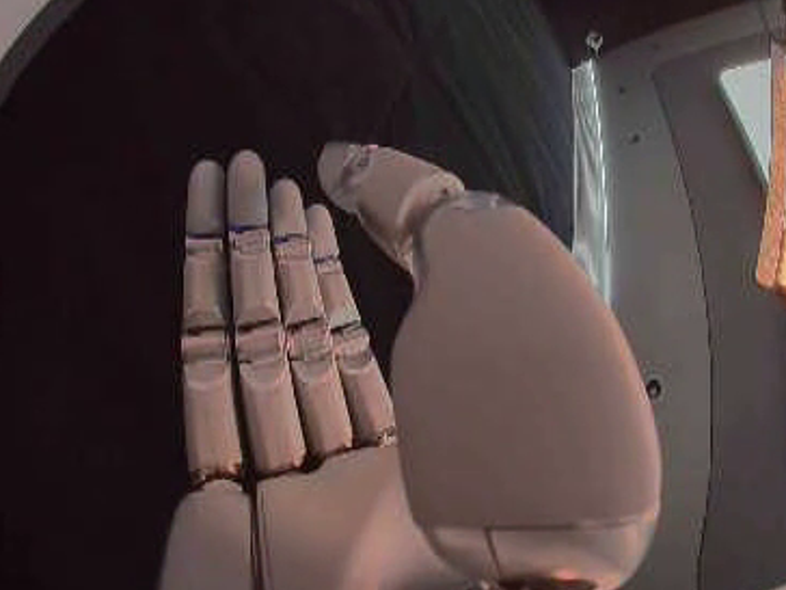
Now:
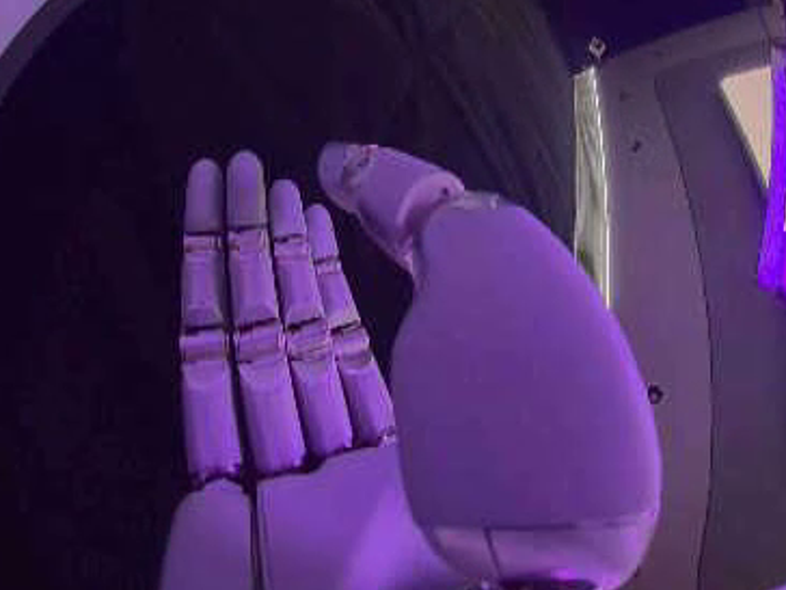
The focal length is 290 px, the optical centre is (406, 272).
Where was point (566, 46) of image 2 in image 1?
[564, 40]
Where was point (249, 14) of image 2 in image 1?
[245, 15]
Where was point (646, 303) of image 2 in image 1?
[645, 299]
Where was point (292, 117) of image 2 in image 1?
[289, 119]
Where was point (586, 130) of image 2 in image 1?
[585, 126]
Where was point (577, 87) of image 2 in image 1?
[575, 81]
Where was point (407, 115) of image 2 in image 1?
[404, 114]
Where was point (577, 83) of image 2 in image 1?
[575, 77]
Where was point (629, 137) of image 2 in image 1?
[628, 132]
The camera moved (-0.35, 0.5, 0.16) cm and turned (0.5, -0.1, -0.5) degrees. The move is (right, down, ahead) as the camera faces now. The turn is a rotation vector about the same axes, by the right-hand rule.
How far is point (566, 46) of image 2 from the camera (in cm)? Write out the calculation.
In image 1: (564, 40)
Lens distortion: too large to triangulate
Estimated depth ≈ 215.4 cm
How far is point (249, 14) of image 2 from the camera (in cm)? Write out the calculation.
In image 1: (245, 15)
Lens distortion: too large to triangulate
Estimated depth ≈ 46.1 cm
